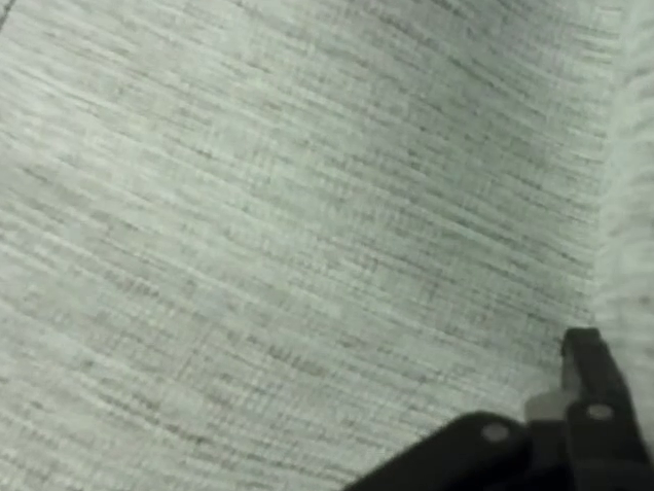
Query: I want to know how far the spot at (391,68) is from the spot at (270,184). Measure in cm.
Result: 4.1cm
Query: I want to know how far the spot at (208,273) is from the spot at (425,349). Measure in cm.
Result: 5.5cm
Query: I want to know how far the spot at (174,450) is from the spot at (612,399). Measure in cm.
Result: 10.7cm
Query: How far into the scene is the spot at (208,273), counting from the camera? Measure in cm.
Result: 18.9cm
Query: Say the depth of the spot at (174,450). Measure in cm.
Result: 18.5cm
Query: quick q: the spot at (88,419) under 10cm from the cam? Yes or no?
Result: no
